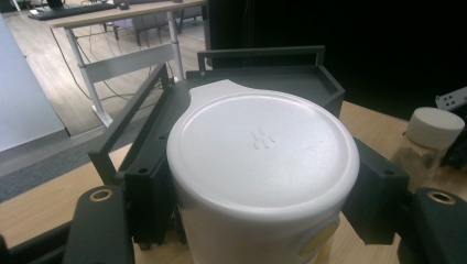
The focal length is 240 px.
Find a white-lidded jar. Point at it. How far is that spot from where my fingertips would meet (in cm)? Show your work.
Where the fingertips would meet: pixel (253, 148), depth: about 11.4 cm
White-lidded jar: pixel (263, 152), depth: about 7.3 cm
Forward = object depth - fingertip depth = 7.3 - 11.4 = -4.1 cm
Right of the fingertips: about 0.0 cm
Down from the fingertips: about -0.1 cm
Straight-line distance = sqrt(forward^2 + right^2 + down^2) = sqrt((-4.1)^2 + 0.0^2 + (-0.1)^2) = 4.1 cm
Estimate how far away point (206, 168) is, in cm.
6.8
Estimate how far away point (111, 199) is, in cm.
6.5
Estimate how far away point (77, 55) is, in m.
1.70
